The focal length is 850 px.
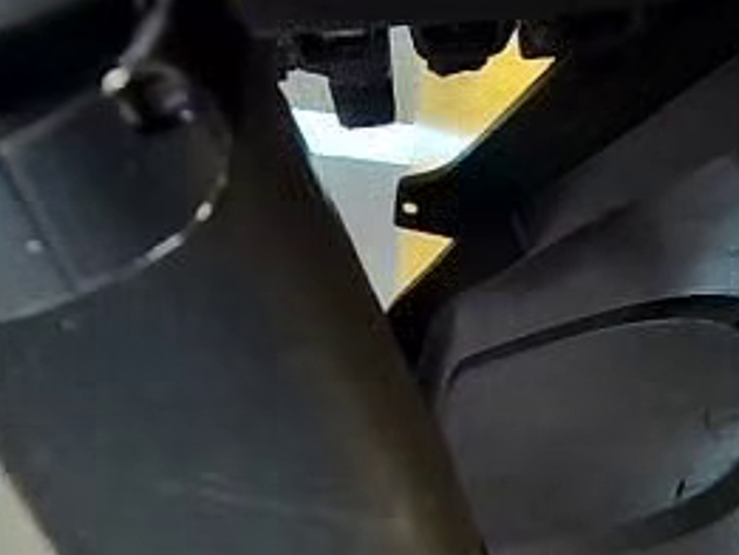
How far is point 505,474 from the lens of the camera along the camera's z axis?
0.161 meters

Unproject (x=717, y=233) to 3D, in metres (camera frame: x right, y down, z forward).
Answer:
(0.055, -0.007, 0.134)

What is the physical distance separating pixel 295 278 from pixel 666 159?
10.2cm

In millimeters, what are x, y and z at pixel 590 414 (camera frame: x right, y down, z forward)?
(38, 24, 147)

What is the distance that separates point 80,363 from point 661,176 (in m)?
0.112

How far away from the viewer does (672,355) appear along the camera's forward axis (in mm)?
137

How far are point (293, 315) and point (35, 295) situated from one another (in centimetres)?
1.8

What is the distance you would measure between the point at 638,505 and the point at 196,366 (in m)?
0.098

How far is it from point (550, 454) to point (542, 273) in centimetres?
3.5

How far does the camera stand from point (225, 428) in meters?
0.063

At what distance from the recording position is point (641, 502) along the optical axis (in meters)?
0.136

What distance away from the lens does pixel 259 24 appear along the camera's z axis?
0.250ft

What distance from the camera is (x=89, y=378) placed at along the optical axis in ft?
0.197

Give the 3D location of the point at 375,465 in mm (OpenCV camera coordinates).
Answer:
(0, 15, 68)

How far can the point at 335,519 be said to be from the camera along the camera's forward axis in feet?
0.223

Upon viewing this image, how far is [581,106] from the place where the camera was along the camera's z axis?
153 mm

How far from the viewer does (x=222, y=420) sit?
6.2cm

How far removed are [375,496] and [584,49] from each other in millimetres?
79
